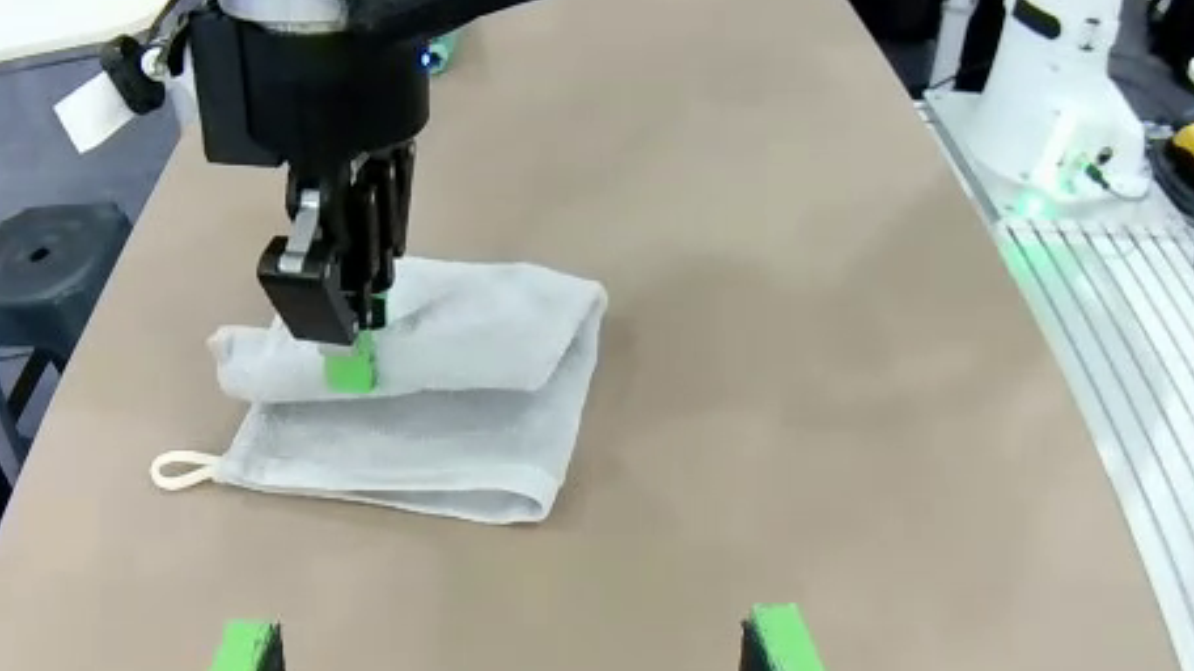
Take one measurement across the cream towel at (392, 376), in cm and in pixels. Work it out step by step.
Actual span ≈ 20.2 cm
Endpoints: (214, 352), (585, 404)
Span in the image = √((585 − 214)² + (404 − 352)²) = 375 px
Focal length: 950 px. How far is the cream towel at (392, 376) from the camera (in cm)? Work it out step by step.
Distance from the camera = focal length × actual span / span in the image = 950 × 20.2 / 375 = 51.2 cm
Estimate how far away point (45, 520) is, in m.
0.46
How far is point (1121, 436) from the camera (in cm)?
63.6
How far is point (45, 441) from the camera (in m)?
0.50
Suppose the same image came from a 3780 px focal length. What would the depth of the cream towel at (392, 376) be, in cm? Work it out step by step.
Distance from the camera = focal length × actual span / span in the image = 3780 × 20.2 / 375 = 203.6 cm
